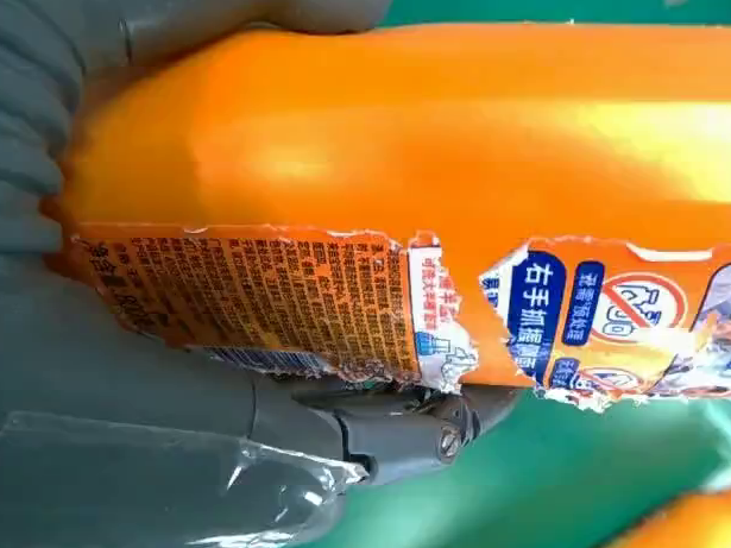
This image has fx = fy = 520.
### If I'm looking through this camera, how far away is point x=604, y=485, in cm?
32 centimetres from the camera.

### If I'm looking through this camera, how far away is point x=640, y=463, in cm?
32 centimetres from the camera.

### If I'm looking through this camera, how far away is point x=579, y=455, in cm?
30 centimetres from the camera.

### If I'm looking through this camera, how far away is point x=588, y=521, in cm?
33 centimetres from the camera.

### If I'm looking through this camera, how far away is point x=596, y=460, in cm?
31 centimetres from the camera.

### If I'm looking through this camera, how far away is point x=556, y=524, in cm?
33 centimetres from the camera.

